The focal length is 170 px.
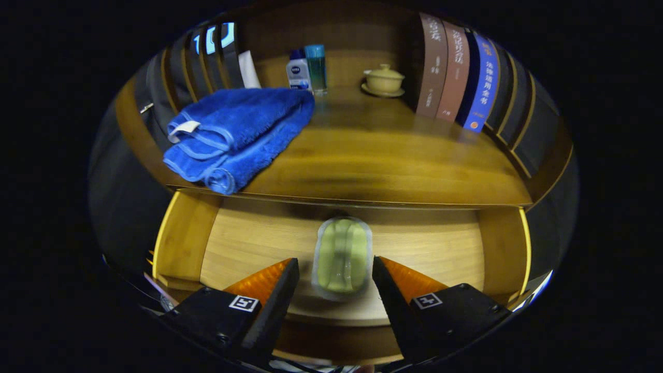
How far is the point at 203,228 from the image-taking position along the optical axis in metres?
0.228

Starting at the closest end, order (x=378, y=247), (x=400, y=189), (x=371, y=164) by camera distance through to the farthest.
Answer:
(x=400, y=189) → (x=371, y=164) → (x=378, y=247)

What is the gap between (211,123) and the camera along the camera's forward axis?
139 millimetres

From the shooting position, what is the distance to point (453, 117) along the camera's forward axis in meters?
0.208

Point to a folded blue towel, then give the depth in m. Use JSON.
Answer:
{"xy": [239, 133], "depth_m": 0.131}

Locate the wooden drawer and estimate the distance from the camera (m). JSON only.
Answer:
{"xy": [243, 243], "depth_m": 0.235}

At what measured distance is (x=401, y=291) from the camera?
79 mm

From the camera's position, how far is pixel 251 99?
0.549 feet

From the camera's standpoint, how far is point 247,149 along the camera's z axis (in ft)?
0.484

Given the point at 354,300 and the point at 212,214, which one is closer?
the point at 354,300

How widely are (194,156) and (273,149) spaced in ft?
0.313

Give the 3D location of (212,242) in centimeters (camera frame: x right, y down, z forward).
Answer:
(-22.1, 10.2, 23.5)

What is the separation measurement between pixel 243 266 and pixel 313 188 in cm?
19.4

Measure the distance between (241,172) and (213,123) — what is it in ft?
0.288

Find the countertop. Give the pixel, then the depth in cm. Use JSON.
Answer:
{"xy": [384, 160], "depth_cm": 16.3}

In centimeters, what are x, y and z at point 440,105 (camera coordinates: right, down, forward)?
(16.9, -16.1, 19.8)

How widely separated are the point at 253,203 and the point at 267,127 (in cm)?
17.1

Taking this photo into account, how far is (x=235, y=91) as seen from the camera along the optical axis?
181 millimetres

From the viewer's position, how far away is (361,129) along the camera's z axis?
199 mm

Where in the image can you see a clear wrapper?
[343, 257]

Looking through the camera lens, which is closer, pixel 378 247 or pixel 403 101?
pixel 378 247

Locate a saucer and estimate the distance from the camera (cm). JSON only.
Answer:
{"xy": [384, 94], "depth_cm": 25.8}
